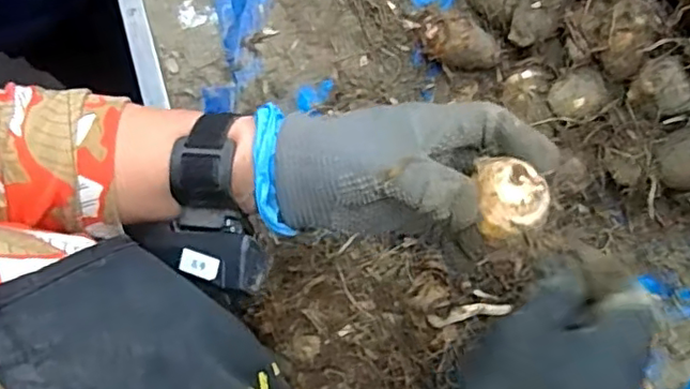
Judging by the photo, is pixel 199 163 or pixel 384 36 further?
pixel 384 36

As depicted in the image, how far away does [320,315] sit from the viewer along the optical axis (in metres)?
0.46

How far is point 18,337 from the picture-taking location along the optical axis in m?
0.21

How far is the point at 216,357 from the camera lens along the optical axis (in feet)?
0.93

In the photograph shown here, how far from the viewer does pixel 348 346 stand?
0.45 metres

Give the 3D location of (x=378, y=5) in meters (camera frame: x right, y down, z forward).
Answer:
(0.029, -0.164, 0.539)

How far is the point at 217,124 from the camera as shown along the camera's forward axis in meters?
0.35

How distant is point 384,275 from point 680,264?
9.65 inches

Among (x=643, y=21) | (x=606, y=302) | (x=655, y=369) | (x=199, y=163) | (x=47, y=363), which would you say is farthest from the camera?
(x=655, y=369)

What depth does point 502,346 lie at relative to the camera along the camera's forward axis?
0.31 meters

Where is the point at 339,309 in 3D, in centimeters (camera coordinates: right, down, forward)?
(-0.4, 8.4, 46.5)

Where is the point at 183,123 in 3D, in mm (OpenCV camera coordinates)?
(-89, -39, 350)

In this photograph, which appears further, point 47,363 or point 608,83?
point 608,83

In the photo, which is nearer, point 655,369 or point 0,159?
point 0,159

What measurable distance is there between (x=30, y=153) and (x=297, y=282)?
0.21 metres

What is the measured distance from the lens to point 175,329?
26.4 centimetres

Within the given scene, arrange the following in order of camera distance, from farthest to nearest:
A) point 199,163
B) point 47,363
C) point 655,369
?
point 655,369, point 199,163, point 47,363

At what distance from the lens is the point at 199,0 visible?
554 millimetres

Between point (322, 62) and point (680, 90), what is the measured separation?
0.918ft

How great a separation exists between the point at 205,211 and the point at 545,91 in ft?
0.94

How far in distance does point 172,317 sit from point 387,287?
224 mm

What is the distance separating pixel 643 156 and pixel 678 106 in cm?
4.3

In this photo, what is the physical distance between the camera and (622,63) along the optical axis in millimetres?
442
